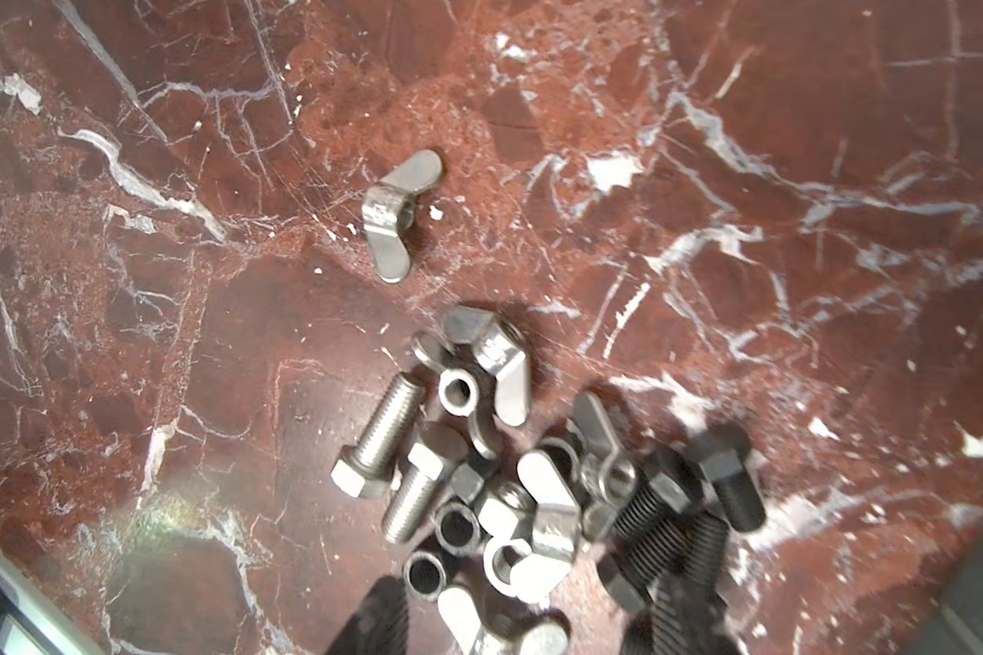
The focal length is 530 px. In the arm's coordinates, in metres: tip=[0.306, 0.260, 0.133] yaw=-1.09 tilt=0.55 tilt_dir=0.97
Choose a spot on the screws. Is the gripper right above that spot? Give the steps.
Screws: at (377, 438)
Spot straight below the gripper: (607, 450)
Error right in the picture: about -0.098 m
Error up in the picture: about -0.003 m
Picture right, in the arm's axes = (cos(yaw), sin(yaw)) = (cos(-1.09), sin(-1.09)) = (0.462, -0.887)
Picture up, in the arm's axes = (-sin(yaw), cos(yaw)) = (0.887, 0.462)
Move = error right * picture right + error up * picture up = -0.098 * (0.462, -0.887) + (-0.003) * (0.887, 0.462) = (-0.048, 0.086) m
New position = tip + move = (0.306, 0.260) + (-0.048, 0.086) = (0.258, 0.346) m
Length of the move = sqrt((-0.048)^2 + 0.086^2) = 0.098 m
Lined up (within 0.02 m)? 0.098 >= 0.02, so no
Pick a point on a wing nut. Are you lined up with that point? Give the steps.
Wing nut: at (508, 632)
Spot straight below the gripper: (607, 450)
Error right in the picture: about -0.043 m
Error up in the picture: about -0.076 m
Picture right, in the arm's axes = (cos(yaw), sin(yaw)) = (cos(-1.09), sin(-1.09)) = (0.462, -0.887)
Picture up, in the arm's axes = (-sin(yaw), cos(yaw)) = (0.887, 0.462)
Move = error right * picture right + error up * picture up = -0.043 * (0.462, -0.887) + (-0.076) * (0.887, 0.462) = (-0.087, 0.003) m
New position = tip + move = (0.306, 0.260) + (-0.087, 0.003) = (0.219, 0.263) m
Length of the move = sqrt((-0.087)^2 + 0.003^2) = 0.087 m
Lined up (within 0.02 m)? 0.087 >= 0.02, so no
